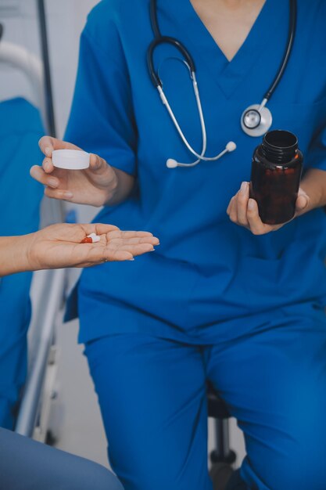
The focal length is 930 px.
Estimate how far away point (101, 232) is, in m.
1.261
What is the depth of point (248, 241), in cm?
141.5
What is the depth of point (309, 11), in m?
1.375
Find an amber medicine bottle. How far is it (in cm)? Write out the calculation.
Location: (276, 176)
Endpoints: (273, 224), (279, 130)
Span in the image = √((279 − 273)² + (224 − 130)²) = 94 px
Physical span ≈ 12.1 cm
Depth = focal length × physical span ÷ span in the image = 930 × 12.1 ÷ 94 = 119.7 cm
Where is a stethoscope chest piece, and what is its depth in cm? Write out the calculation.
Location: (256, 120)
Endpoints: (245, 133), (266, 107)
Span in the image = √((266 − 245)² + (133 − 107)²) = 33 px
Physical span ≈ 4.8 cm
Depth = focal length × physical span ÷ span in the image = 930 × 4.8 ÷ 33 = 135.3 cm
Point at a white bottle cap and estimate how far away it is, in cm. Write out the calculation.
Location: (70, 159)
Endpoints: (52, 157), (88, 160)
Span in the image = √((88 − 52)² + (160 − 157)²) = 36 px
Physical span ≈ 4.8 cm
Depth = focal length × physical span ÷ span in the image = 930 × 4.8 ÷ 36 = 124.0 cm
